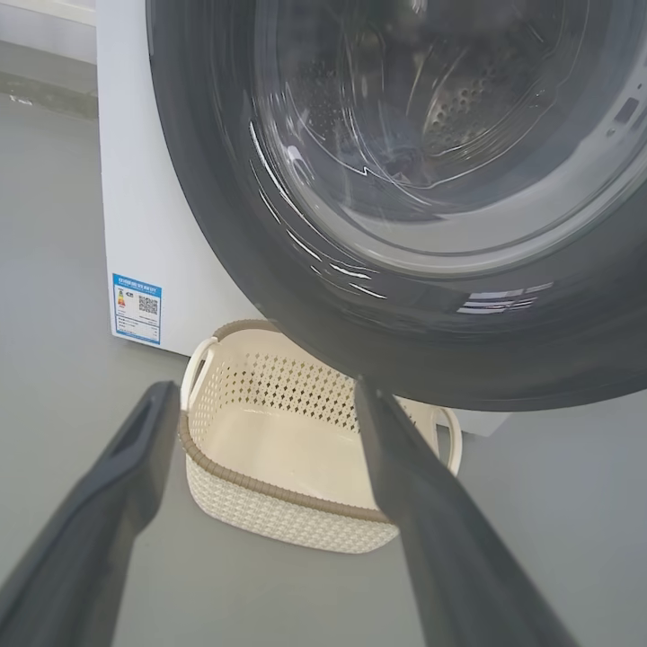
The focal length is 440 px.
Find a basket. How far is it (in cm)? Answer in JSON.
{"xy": [269, 432], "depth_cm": 58.7}
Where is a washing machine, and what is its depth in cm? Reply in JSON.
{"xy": [513, 191], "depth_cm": 42.0}
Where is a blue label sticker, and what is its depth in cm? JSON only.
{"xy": [137, 297], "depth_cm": 56.8}
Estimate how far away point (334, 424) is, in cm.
60.8
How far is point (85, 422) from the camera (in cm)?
53.8
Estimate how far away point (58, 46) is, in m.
1.157
